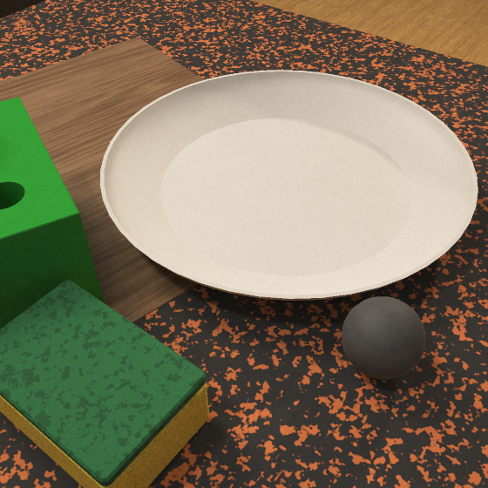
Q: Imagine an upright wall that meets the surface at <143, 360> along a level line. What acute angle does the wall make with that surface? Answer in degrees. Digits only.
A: 90
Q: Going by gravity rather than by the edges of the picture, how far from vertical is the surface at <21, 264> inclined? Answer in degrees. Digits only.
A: 0
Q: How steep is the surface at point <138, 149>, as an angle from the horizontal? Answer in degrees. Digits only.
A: 31
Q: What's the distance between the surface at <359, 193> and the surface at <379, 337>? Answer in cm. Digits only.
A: 15
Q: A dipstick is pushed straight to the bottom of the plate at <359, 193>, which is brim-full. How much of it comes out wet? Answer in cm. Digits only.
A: 2
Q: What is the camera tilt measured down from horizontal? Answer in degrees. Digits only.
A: 44
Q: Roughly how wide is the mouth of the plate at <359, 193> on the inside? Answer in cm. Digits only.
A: 24
